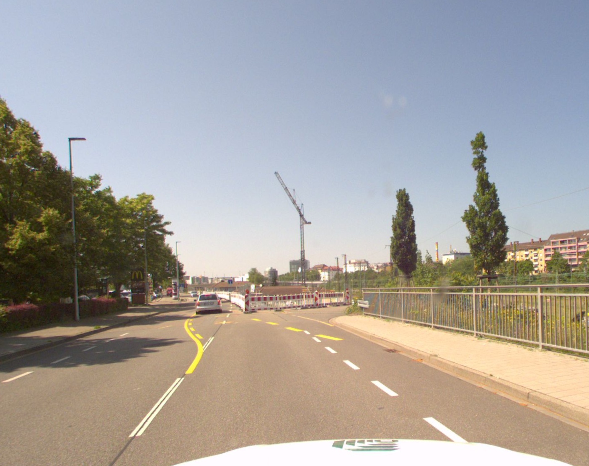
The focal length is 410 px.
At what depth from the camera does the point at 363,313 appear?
781 inches

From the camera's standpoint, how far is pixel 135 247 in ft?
173

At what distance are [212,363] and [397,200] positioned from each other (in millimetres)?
13945

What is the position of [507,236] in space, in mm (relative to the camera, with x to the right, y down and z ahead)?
(7037, 88, 12512)

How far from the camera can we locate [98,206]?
129 ft

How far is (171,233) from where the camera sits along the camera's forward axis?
56.5m

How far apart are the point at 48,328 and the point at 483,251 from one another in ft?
62.8

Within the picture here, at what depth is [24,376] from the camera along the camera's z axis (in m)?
8.91

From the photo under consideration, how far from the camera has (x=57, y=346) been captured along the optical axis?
1414 cm

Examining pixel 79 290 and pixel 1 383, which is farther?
pixel 79 290

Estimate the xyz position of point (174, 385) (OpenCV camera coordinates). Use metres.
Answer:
(-1.93, 2.51, 6.89)

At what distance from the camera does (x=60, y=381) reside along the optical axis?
26.5 feet

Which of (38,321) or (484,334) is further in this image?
(38,321)

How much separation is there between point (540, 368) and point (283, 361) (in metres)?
4.99

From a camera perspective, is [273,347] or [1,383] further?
[273,347]

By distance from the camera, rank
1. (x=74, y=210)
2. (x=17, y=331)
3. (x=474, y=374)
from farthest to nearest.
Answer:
(x=74, y=210)
(x=17, y=331)
(x=474, y=374)

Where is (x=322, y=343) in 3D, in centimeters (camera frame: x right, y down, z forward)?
(81, 300, 1088)

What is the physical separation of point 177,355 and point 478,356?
713cm

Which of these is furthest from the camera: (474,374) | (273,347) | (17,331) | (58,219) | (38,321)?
(58,219)

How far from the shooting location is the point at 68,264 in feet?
77.5

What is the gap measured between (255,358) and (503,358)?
5239 millimetres

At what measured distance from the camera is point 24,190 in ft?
79.3

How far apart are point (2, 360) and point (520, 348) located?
12.5 metres
